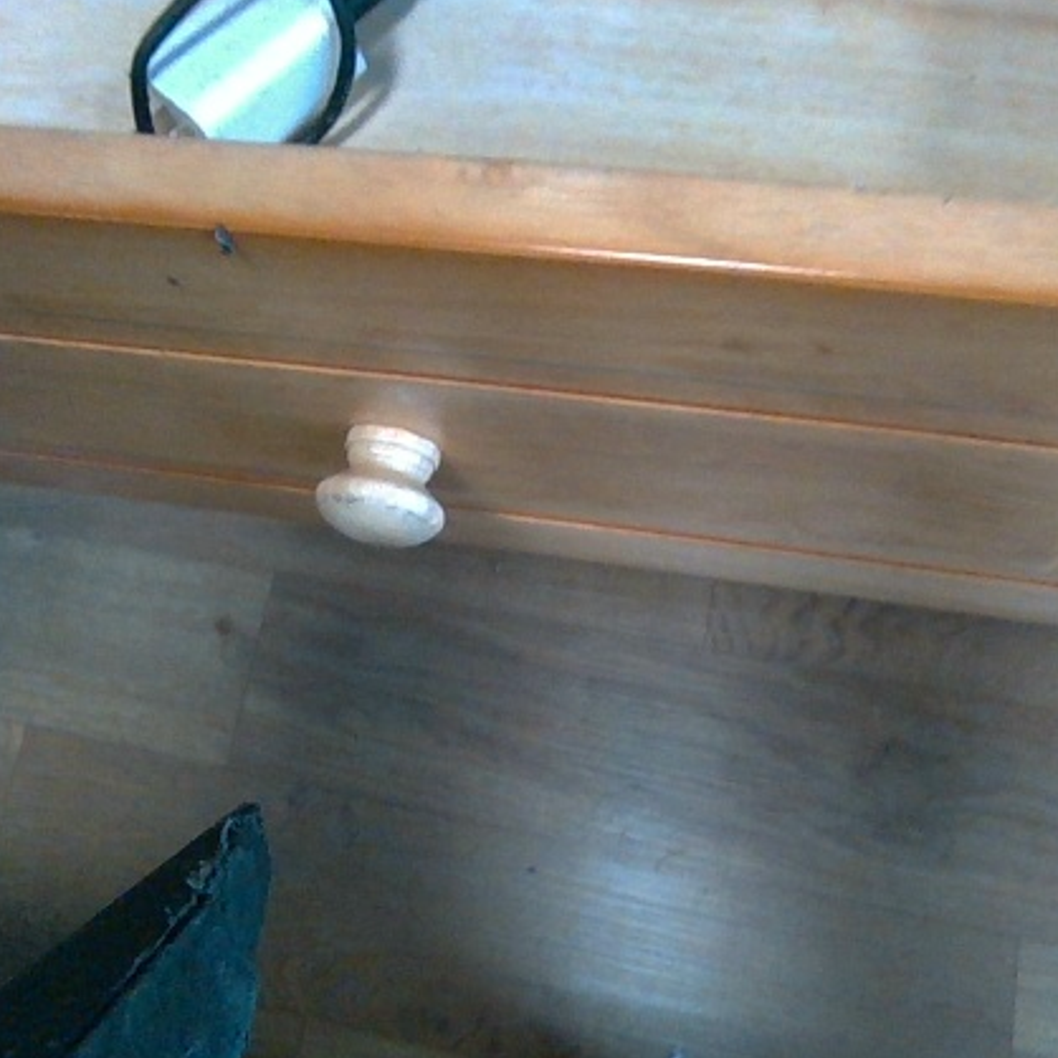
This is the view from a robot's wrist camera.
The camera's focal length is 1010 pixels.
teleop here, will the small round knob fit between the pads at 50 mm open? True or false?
True.
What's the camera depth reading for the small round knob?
187 mm or so.
